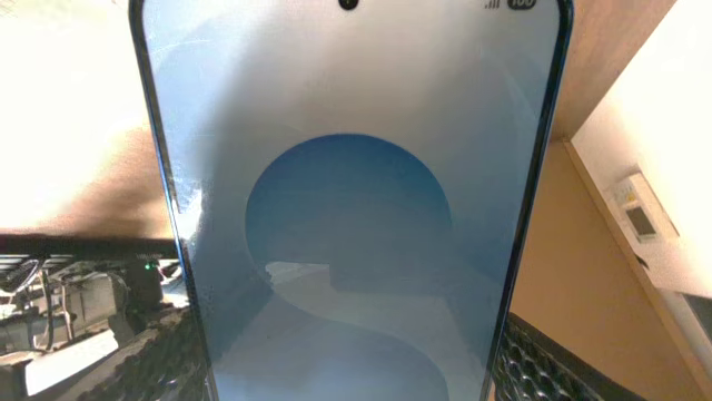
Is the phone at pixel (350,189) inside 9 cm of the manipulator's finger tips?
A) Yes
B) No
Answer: A)
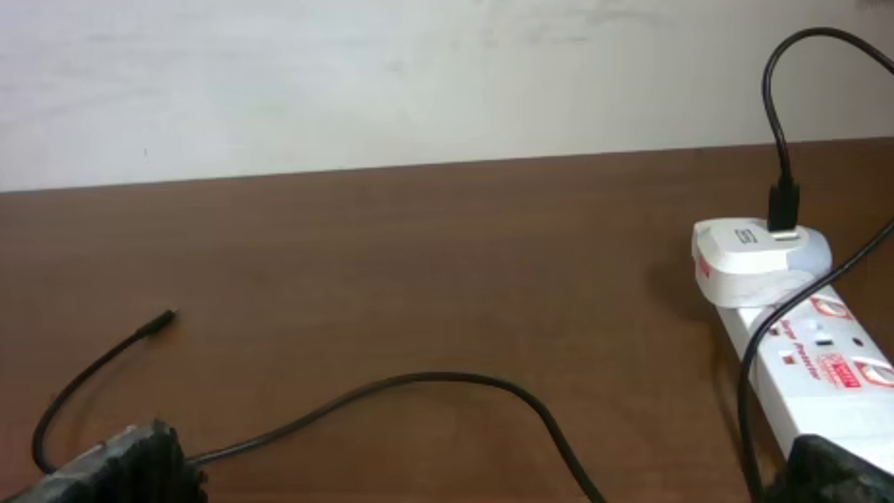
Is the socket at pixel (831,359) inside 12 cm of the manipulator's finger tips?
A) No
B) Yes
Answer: A)
